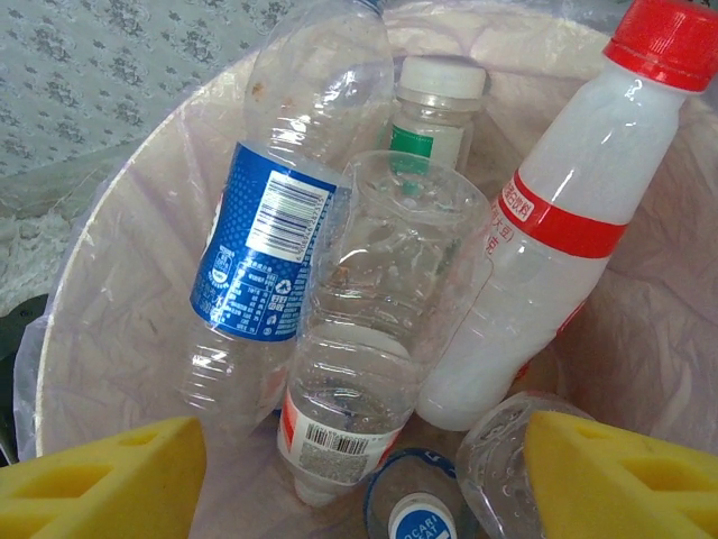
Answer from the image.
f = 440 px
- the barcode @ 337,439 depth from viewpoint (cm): 19.5
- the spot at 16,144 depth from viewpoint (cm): 72.0
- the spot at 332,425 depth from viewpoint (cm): 19.2
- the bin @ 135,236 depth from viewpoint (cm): 21.9
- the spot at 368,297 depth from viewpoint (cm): 17.3
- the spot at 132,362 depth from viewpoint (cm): 22.0
